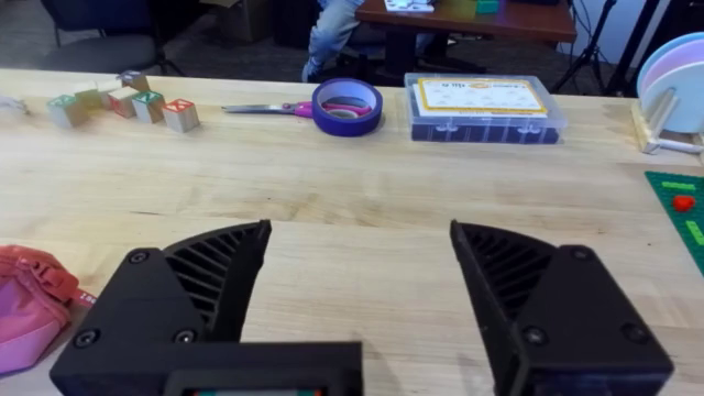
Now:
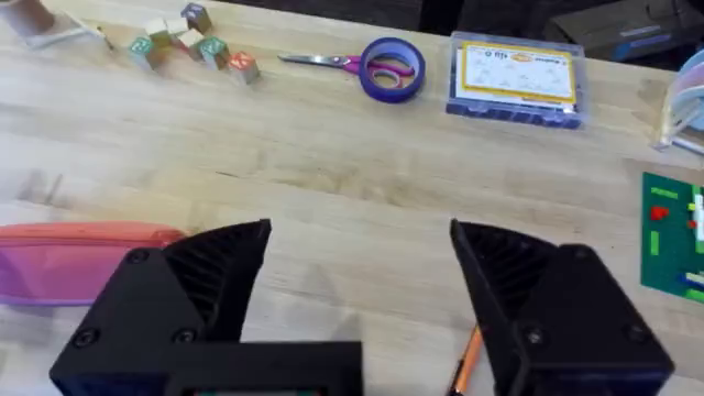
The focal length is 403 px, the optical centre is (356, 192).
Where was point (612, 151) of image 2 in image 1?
[602, 158]
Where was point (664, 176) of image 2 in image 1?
[669, 173]
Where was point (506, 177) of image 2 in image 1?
[496, 189]
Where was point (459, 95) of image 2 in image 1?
[423, 114]
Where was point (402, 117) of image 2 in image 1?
[364, 147]
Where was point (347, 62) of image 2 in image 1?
[299, 107]
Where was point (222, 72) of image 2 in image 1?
[157, 125]
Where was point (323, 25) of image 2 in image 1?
[272, 86]
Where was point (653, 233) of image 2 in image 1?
[690, 224]
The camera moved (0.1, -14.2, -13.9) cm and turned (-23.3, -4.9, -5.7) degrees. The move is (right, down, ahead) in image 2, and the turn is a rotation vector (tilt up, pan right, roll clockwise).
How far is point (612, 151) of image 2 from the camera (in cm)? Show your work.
Same point in image 1: (602, 158)
Lens distortion: small
With the camera's turn undone = (602, 158) rotated by (23.3, 4.9, 5.7) degrees = (698, 2)
Disparity in y = 2 - 151 = -149 px
Pixels from centre = 2 - 192 = -190 px
Depth = (focal length × move down - pixels from centre × move ahead) / disparity = (403 × (-14.2) - (-190) × (-13.9)) / (-149) = (-5722.6 - 2641) / (-149) = -8363.6 / (-149) = 56.1 cm
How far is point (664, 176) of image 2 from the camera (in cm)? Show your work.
Same point in image 1: (669, 173)
Lens distortion: small
With the camera's turn undone = (669, 173) rotated by (23.3, 4.9, 5.7) degrees = (773, 28)
Disparity in y = 28 - 176 = -148 px
Pixels from centre = 28 - 192 = -164 px
Depth = (focal length × move down - pixels from centre × move ahead) / disparity = (403 × (-14.2) - (-164) × (-13.9)) / (-148) = (-5722.6 - 2279.6) / (-148) = -8002.2 / (-148) = 54.1 cm
